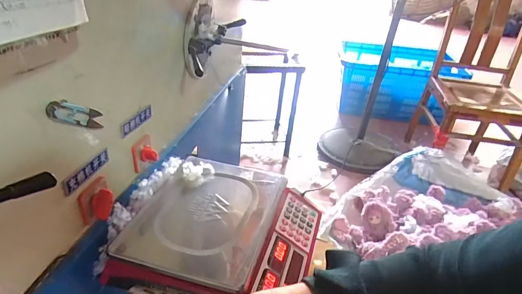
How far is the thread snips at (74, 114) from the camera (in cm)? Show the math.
Opposite edges: (45, 108), (103, 125)
Real size ≈ 8.4 cm
Apparent size = √((103 − 45)² + (125 − 108)²) = 60 px
Focal length ≈ 360 px
Depth = focal length × real size ÷ apparent size = 360 × 8.4 ÷ 60 = 50.4 cm
